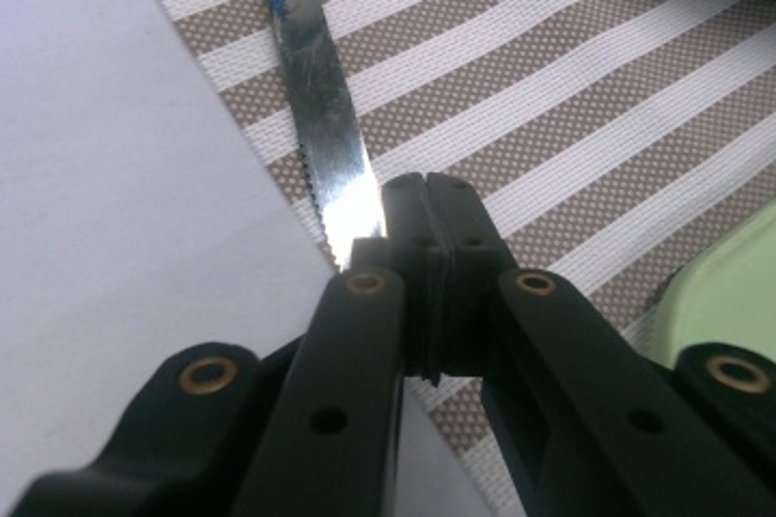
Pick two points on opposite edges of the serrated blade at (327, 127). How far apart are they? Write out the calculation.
Physical size: about 1.5 cm
Opposite edges: (298, 137), (355, 119)
Apparent size = sqrt((355 - 298)^2 + (137 - 119)^2) = 60 px
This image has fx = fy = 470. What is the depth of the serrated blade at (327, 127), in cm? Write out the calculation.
Depth = focal length * physical size / apparent size = 470 * 1.5 / 60 = 11.8 cm
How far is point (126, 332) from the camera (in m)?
0.10
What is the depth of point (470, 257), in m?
0.08
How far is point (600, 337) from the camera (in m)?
0.07
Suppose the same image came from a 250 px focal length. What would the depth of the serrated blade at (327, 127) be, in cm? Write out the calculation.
Depth = focal length * physical size / apparent size = 250 * 1.5 / 60 = 6.2 cm
